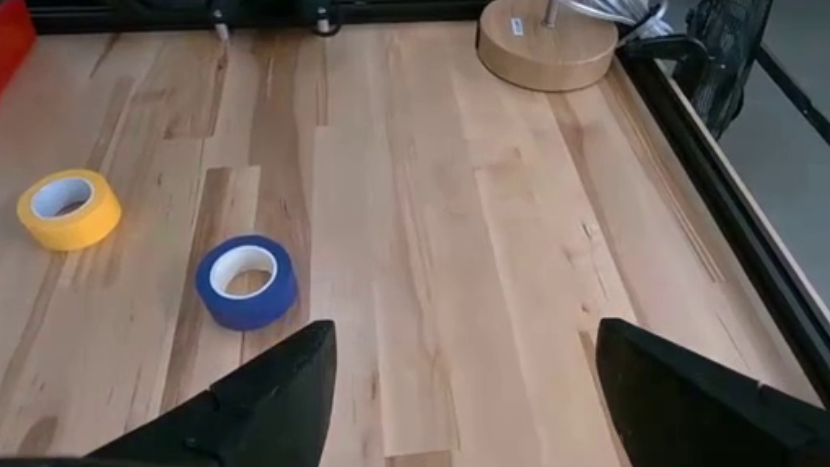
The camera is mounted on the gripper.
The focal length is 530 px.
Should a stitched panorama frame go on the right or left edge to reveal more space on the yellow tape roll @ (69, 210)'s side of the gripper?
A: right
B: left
B

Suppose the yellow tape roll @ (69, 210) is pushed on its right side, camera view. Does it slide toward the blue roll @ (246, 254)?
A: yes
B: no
B

